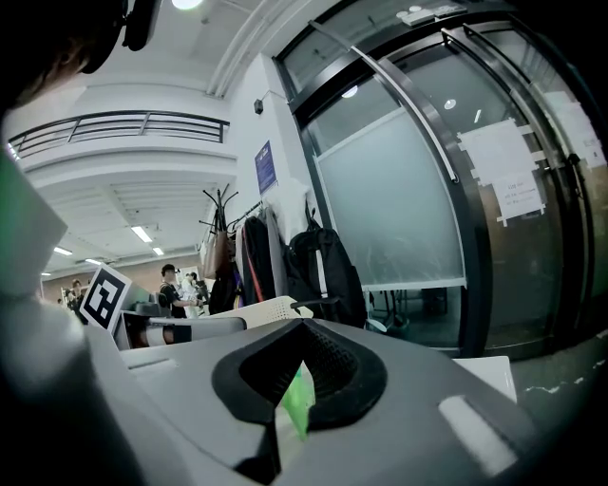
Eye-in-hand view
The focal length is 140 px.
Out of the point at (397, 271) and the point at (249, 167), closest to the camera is the point at (397, 271).
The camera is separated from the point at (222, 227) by 39.5 inches.
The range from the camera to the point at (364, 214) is 40.7 inches.
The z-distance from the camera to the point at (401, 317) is 53.1 inches.
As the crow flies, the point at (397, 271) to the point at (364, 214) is 19.3 inches.
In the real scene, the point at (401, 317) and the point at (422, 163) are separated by 60.1 inches, point to point.
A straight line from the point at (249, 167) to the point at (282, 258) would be 51.2 inches long.
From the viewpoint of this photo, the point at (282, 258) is 30.8 inches away.
